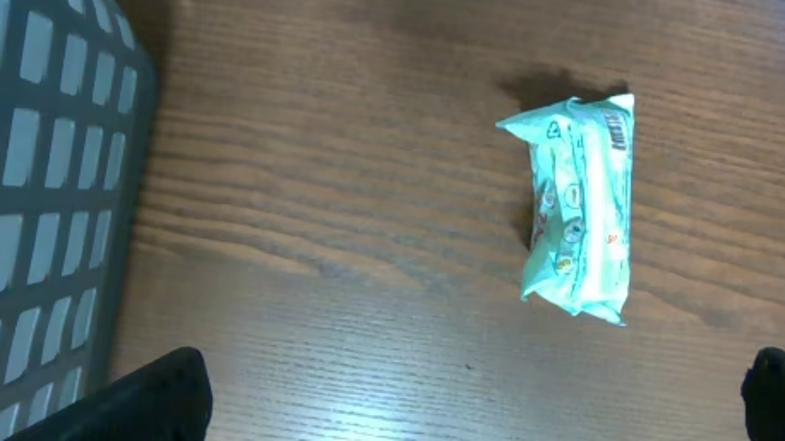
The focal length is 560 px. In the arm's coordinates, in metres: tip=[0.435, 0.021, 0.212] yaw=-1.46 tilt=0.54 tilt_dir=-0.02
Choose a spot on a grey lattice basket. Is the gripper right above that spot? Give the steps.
Grey lattice basket: at (35, 69)
Where the gripper would land: (439, 276)
Offset right in the image ≈ -0.142 m
Offset up in the image ≈ 0.080 m
Image right, in the arm's axes = (cos(yaw), sin(yaw)) = (cos(-1.46), sin(-1.46)) = (0.111, -0.994)
Image up, in the arm's axes = (-sin(yaw), cos(yaw)) = (0.994, 0.111)
Move = offset right × image right + offset up × image up = -0.142 × (0.111, -0.994) + 0.080 × (0.994, 0.111) = (0.064, 0.150) m
New position = tip + move = (0.435, 0.021) + (0.064, 0.150) = (0.499, 0.171) m
Distance to move = √(0.064² + 0.150²) = 0.163 m
Lined up (within 0.02 m)? 0.163 ≥ 0.02, so no
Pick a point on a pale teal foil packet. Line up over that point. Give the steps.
Pale teal foil packet: at (576, 132)
Where the gripper would land: (439, 276)
Offset right in the image ≈ 0.068 m
Offset up in the image ≈ 0.076 m
Image right, in the arm's axes = (cos(yaw), sin(yaw)) = (cos(-1.46), sin(-1.46)) = (0.111, -0.994)
Image up, in the arm's axes = (-sin(yaw), cos(yaw)) = (0.994, 0.111)
Move = offset right × image right + offset up × image up = 0.068 × (0.111, -0.994) + 0.076 × (0.994, 0.111) = (0.083, -0.059) m
New position = tip + move = (0.435, 0.021) + (0.083, -0.059) = (0.518, -0.038) m
Distance to move = √(0.083² + (-0.059)²) = 0.102 m
Lined up before the move (within 0.02 m)? 0.102 ≥ 0.02, so no
